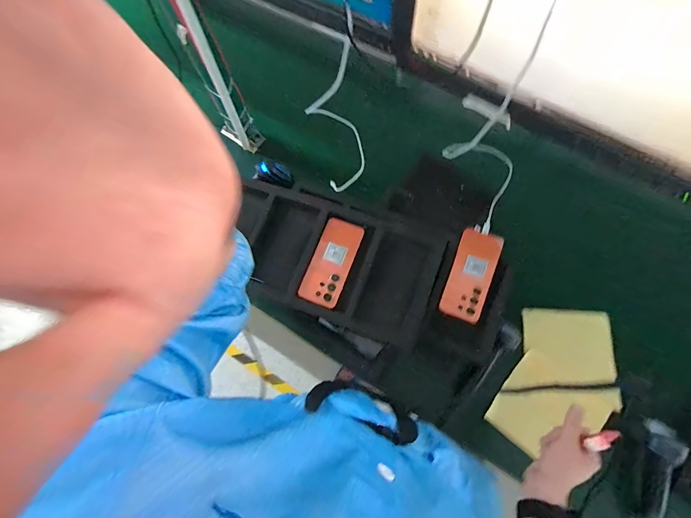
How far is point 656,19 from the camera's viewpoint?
29.5 cm

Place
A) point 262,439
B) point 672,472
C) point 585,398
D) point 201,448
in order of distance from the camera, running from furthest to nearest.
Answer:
point 585,398, point 672,472, point 262,439, point 201,448

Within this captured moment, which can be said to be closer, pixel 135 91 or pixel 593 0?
pixel 135 91

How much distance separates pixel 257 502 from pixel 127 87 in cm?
26.1

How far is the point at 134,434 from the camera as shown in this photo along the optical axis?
0.680 ft

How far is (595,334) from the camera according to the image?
0.725 metres

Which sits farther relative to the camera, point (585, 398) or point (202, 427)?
point (585, 398)

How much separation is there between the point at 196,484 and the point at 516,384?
0.772 metres

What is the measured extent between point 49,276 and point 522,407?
35.45 inches

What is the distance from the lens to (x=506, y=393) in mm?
788

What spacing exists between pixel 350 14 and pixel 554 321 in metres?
0.736

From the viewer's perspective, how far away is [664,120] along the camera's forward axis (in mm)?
329

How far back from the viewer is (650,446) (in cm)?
62.2

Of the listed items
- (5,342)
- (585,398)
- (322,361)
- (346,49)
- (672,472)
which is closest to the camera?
(346,49)

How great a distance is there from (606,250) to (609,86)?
484 mm

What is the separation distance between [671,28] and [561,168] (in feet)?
1.285

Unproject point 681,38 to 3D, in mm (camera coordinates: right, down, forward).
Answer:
(293, -193, 292)

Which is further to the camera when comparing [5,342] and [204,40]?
[5,342]

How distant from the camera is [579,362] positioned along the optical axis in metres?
0.736

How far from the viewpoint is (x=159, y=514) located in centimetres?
19.4

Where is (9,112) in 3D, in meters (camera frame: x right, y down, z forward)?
(-0.062, -0.027, 0.061)

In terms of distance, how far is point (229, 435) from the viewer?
26.1 cm

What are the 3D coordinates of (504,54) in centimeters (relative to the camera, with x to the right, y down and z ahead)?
(16.4, -21.0, 34.3)
